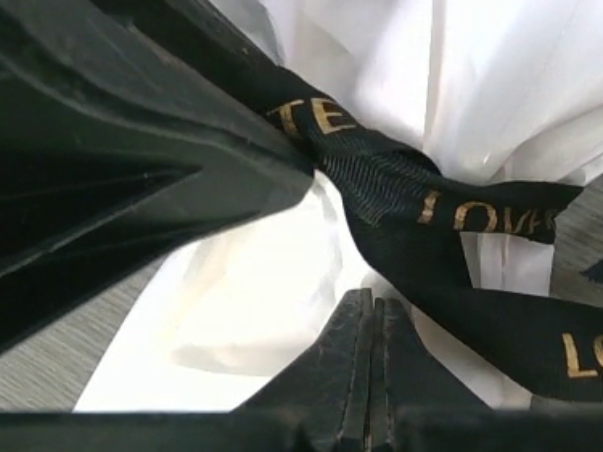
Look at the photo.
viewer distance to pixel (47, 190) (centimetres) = 9.1
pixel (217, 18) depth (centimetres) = 12.7
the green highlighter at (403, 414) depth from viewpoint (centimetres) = Not visible
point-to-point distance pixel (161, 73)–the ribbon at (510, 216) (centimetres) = 8.0
